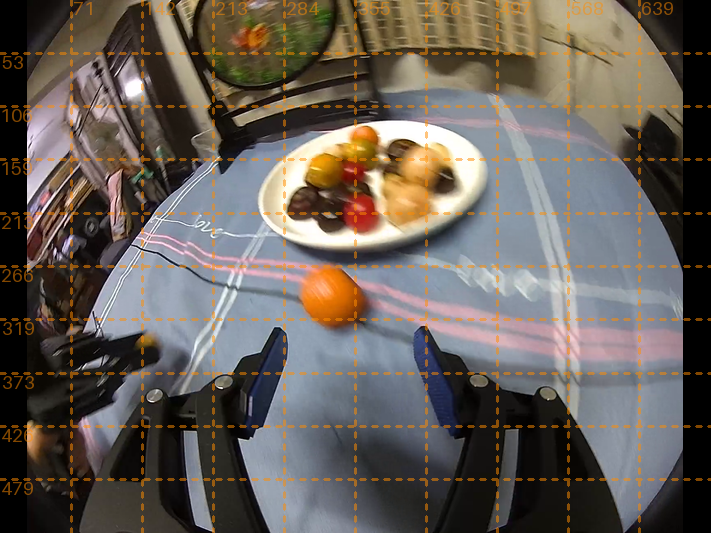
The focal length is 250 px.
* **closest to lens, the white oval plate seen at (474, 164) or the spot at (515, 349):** the spot at (515, 349)
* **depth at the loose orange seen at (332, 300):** 0.165 m
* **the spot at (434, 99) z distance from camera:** 0.403 m
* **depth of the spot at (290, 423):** 0.149 m
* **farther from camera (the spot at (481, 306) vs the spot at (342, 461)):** the spot at (481, 306)
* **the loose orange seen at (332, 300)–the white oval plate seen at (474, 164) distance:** 0.199 m
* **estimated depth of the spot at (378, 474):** 0.114 m
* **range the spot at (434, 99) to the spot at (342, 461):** 0.564 m
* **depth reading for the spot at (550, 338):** 0.132 m
